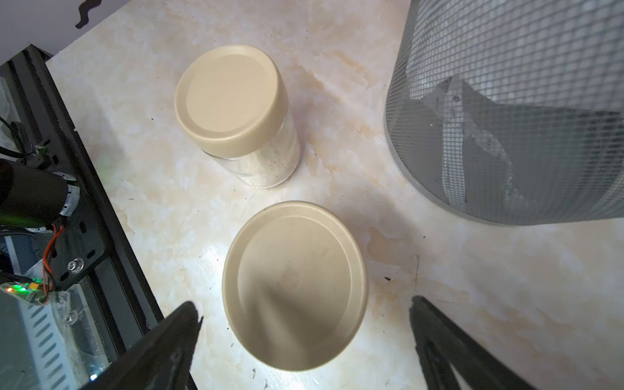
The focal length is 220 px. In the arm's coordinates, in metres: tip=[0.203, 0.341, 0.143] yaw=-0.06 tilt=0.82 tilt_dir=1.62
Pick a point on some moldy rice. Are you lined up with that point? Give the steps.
Moldy rice: at (269, 166)
Going straight down, the gripper lands at: (311, 304)
Gap right in the image ≈ -0.042 m
Gap up in the image ≈ 0.101 m
Image right, in the arm's axes = (cos(yaw), sin(yaw)) = (cos(-0.06), sin(-0.06)) = (0.998, -0.060)
Image up, in the arm's axes = (-sin(yaw), cos(yaw)) = (0.060, 0.998)
Move = gap right × image right + gap up × image up = -0.042 × (0.998, -0.060) + 0.101 × (0.060, 0.998) = (-0.036, 0.103) m
Target = tip + move = (0.203, 0.341) + (-0.036, 0.103) = (0.167, 0.444) m
Length of the move = √((-0.036)² + 0.103²) = 0.109 m
Lined up (within 0.02 m)? 0.109 ≥ 0.02, so no
